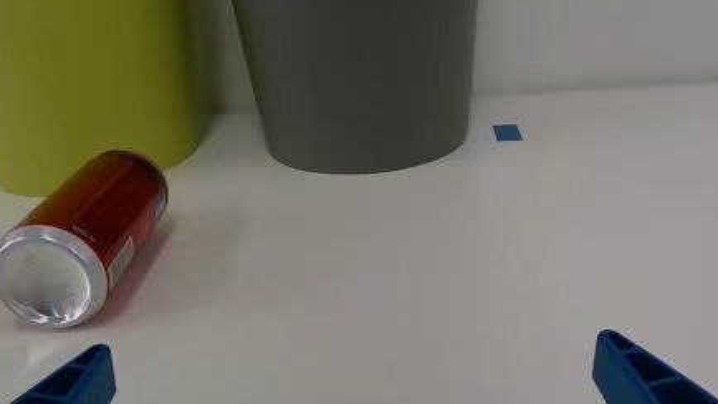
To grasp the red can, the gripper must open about 2 inches.
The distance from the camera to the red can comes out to 11 inches.
